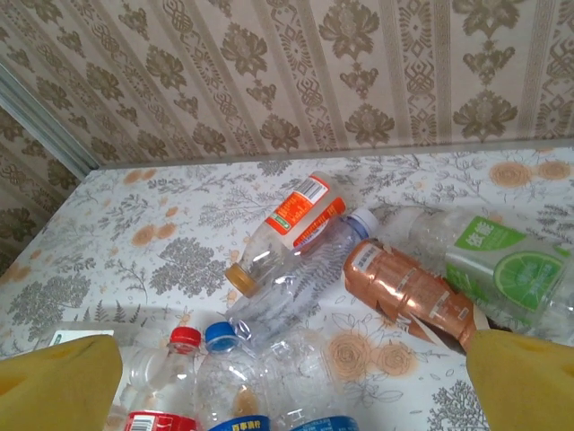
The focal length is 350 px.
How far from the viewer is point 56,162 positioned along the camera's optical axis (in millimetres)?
744

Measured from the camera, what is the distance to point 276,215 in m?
0.385

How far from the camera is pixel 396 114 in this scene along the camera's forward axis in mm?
462

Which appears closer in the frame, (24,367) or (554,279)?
(24,367)

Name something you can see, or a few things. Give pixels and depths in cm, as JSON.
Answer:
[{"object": "orange-labelled bottle", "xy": [300, 211], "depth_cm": 37.6}, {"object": "green-labelled bottle", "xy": [502, 266], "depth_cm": 26.9}, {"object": "copper-tinted bottle", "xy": [408, 292], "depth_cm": 28.2}]

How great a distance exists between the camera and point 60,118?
0.701 meters

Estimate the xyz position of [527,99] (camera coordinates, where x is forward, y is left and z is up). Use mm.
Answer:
(393, -271, 132)

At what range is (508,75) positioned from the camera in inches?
14.99

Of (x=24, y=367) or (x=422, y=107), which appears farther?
(x=422, y=107)

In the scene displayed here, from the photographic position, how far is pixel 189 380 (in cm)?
33.3

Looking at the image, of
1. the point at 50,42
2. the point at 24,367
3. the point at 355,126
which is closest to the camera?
the point at 24,367

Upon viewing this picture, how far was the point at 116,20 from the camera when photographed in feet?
1.571

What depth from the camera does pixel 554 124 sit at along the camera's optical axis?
0.407 meters

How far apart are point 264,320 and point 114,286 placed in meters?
0.247

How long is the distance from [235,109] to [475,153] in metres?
0.344

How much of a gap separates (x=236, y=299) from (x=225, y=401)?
0.368 feet

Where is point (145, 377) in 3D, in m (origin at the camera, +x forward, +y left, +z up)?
(0.330, 0.137, -0.154)

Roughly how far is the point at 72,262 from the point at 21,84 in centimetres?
36.6
